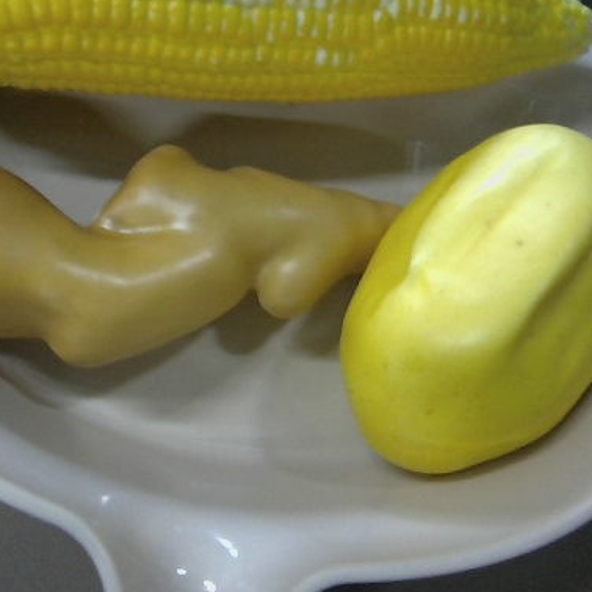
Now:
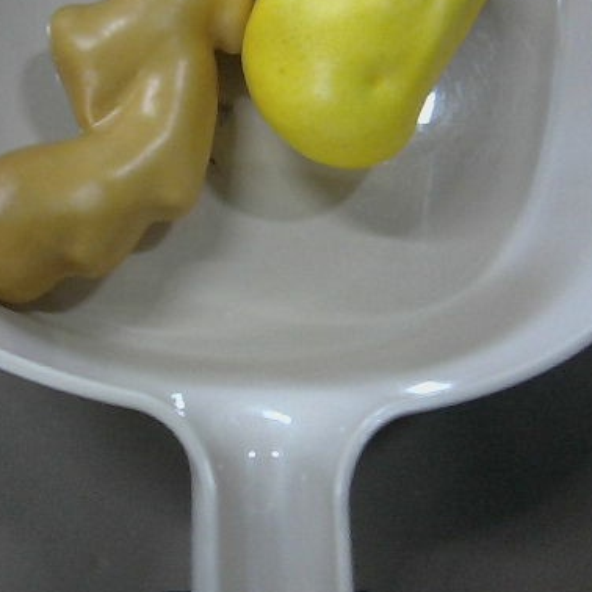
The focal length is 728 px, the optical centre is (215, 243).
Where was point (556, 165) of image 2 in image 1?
hidden
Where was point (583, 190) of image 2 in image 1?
hidden
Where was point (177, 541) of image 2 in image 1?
out of view
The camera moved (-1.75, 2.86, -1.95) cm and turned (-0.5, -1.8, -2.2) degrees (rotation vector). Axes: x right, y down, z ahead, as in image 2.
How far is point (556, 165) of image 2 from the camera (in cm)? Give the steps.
Match in image 1: hidden, so can't triangulate
Depth ≈ 22.3 cm
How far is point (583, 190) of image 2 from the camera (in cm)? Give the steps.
Match in image 1: hidden, so can't triangulate
Depth ≈ 21.5 cm
